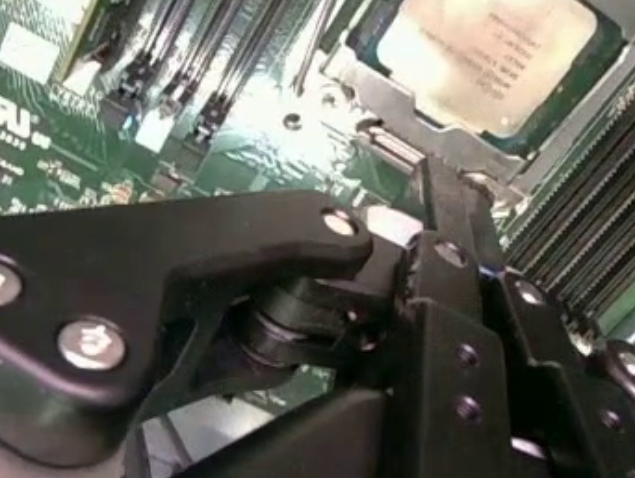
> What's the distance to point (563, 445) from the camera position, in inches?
3.6 in
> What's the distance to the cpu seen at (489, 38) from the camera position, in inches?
7.0 in
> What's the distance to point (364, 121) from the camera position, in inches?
7.7 in
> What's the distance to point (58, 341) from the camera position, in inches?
2.9 in
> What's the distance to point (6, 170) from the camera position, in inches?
8.5 in
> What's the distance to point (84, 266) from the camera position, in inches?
3.3 in
